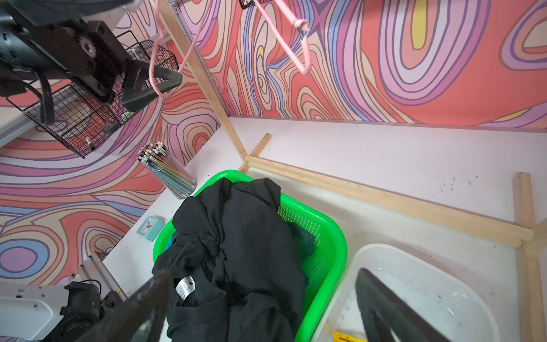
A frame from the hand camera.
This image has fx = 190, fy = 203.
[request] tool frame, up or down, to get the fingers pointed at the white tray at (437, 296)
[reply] The gripper should go down.
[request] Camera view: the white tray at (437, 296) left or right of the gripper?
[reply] The white tray at (437, 296)? right.
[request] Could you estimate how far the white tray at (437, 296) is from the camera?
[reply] 29.9cm or so.
